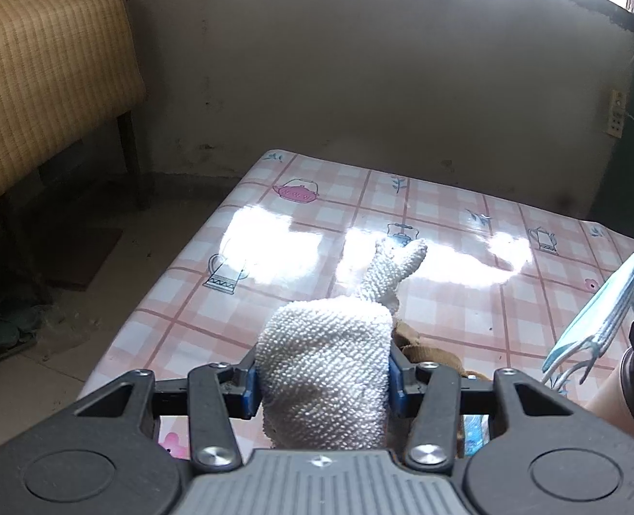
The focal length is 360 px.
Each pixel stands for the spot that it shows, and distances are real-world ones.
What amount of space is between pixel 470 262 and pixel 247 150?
3.007 feet

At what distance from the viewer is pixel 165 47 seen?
93.4 centimetres

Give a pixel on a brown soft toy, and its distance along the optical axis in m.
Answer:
(427, 351), 0.226 m

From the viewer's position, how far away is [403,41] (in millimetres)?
863

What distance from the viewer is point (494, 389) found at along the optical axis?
0.282ft

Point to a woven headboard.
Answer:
(26,81)

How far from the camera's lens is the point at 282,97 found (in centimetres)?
102.2

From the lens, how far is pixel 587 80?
0.79 m

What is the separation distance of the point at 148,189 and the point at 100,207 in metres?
0.21

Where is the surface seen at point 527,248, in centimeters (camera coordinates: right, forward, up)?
(29.7, 44.6, 1.5)

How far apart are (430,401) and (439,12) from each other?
3.464ft

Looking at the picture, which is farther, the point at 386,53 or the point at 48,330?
the point at 386,53

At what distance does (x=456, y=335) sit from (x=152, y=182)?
123.1 cm

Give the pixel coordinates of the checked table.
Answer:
(424, 232)

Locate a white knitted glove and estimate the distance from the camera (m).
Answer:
(325, 371), 0.102 m

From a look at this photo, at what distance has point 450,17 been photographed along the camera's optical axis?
31.14 inches

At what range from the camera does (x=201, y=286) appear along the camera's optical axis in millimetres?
358

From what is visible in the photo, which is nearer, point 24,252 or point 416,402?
point 416,402

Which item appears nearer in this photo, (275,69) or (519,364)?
(519,364)

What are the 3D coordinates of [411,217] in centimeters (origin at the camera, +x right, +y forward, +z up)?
(13.1, 48.4, 5.6)

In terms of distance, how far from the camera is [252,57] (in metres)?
0.95
